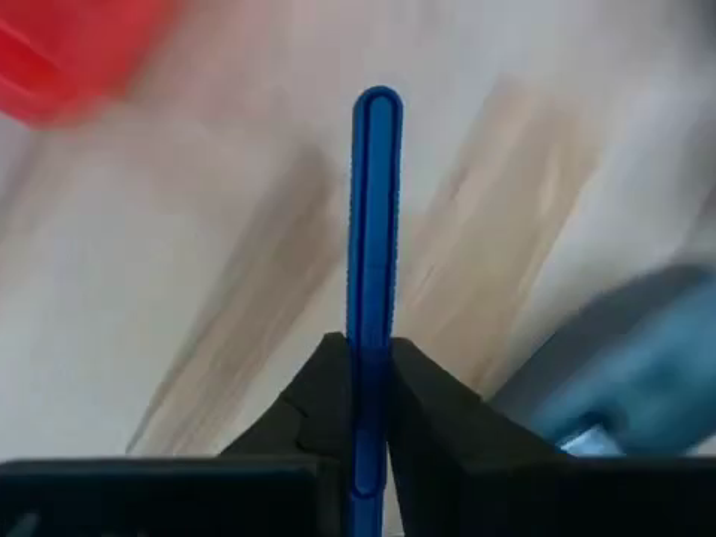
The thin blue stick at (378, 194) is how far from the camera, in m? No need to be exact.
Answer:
0.09m.
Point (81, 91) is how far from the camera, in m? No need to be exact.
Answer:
0.12m.
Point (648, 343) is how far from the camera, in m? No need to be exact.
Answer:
0.13m.
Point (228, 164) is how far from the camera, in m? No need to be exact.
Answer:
0.14m.
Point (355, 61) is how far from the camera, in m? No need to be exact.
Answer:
0.15m.
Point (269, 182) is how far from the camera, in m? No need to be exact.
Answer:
0.14m.
